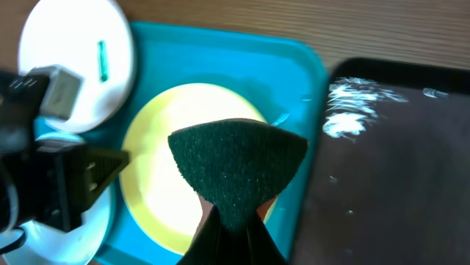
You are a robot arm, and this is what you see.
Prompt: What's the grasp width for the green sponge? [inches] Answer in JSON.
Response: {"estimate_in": 1.3}

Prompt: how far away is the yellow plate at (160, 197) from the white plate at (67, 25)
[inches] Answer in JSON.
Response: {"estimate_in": 10.6}

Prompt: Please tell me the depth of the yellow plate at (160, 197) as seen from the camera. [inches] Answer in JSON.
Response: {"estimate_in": 11.3}

